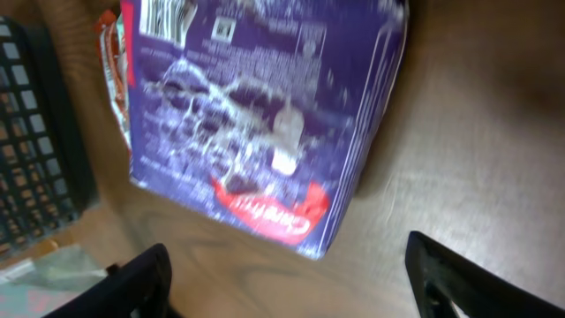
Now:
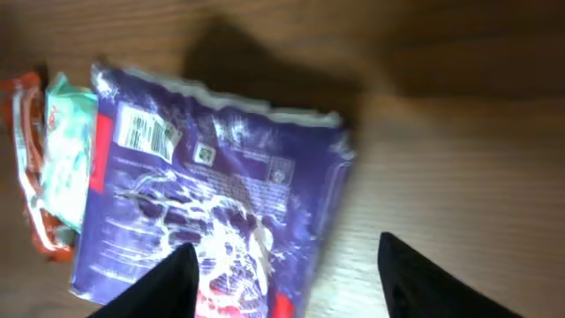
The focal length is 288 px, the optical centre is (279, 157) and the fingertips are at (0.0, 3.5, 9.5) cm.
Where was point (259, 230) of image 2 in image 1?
[286, 112]
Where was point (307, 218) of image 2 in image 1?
[343, 95]
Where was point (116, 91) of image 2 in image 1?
out of view
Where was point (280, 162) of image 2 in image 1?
[310, 30]
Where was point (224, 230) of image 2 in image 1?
[246, 114]
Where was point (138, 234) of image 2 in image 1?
[170, 127]
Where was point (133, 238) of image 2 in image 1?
[167, 131]
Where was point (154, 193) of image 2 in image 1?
[178, 83]
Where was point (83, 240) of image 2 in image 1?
[131, 136]
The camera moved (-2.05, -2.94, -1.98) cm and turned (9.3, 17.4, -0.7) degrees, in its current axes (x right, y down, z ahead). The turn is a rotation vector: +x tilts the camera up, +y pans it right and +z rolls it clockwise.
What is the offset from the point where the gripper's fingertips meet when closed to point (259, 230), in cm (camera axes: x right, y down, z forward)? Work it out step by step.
Same point in image 1: (286, 112)
Lens distortion: small
Corrected for the turn = (286, 112) rotated by (-9.3, -17.4, 0.7) degrees = (197, 158)
Parallax in y = 158 - 230 = -72 px
Pixels from centre = 158 - 157 = 1 px
Depth = (focal length · move down - pixels from centre · move ahead) / parallax = (288 · (-2.94) - 1 · (-1.98)) / (-72) = (-846.72 - (-1.98)) / (-72) = -844.74 / (-72) = 11.7 cm
Right of the camera = (x - centre x) · depth / focal length = (259 - 279) · 11.7 / 288 = -0.8 cm
Down from the camera = (y - centre y) · depth / focal length = (230 - 157) · 11.7 / 288 = 3.0 cm
From the fingertips = (right, down, depth) - fingertips = (-0.8, 3.0, 11.7) - (0.0, 3.5, 9.5) = (-0.8, -0.5, 2.2) cm
Would closing now pinch that exact spot? no
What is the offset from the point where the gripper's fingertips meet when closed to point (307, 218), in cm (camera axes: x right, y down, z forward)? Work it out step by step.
Same point in image 1: (343, 95)
Lens distortion: small
Corrected for the turn = (343, 95) rotated by (-9.3, -17.4, 0.7) degrees = (254, 144)
Parallax in y = 144 - 218 = -74 px
Pixels from centre = 144 - 157 = -13 px
Depth = (focal length · move down - pixels from centre · move ahead) / parallax = (288 · (-2.94) - (-13) · (-1.98)) / (-74) = (-846.72 - 25.74) / (-74) = -872.46 / (-74) = 11.8 cm
Right of the camera = (x - centre x) · depth / focal length = (307 - 279) · 11.8 / 288 = 1.1 cm
Down from the camera = (y - centre y) · depth / focal length = (218 - 157) · 11.8 / 288 = 2.5 cm
From the fingertips = (right, down, depth) - fingertips = (1.1, 2.5, 11.8) - (0.0, 3.5, 9.5) = (1.1, -1.0, 2.3) cm
Would closing now pinch that exact spot? no
